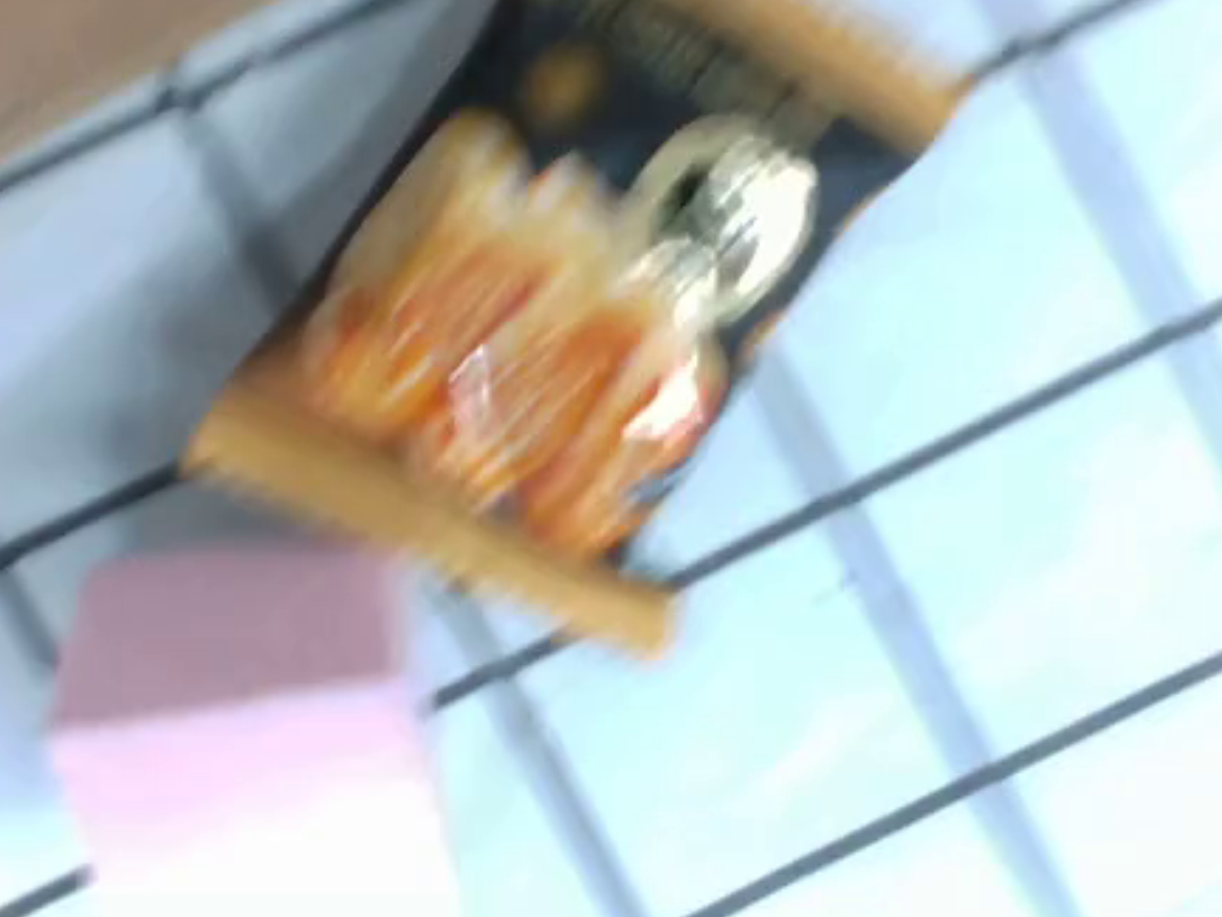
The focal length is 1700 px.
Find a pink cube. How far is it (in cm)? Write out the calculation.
Position in the image: (241, 754)
Opposite edges: (66, 790), (422, 726)
Apparent size = √((422 − 66)² + (790 − 726)²) = 362 px
Actual size ≈ 3.7 cm
Depth = focal length × actual size ÷ apparent size = 1700 × 3.7 ÷ 362 = 17.4 cm
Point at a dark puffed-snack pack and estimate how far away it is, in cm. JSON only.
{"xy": [484, 396], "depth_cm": 19.1}
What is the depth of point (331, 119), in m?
0.212
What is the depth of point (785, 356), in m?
0.215
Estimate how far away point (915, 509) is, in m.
0.215
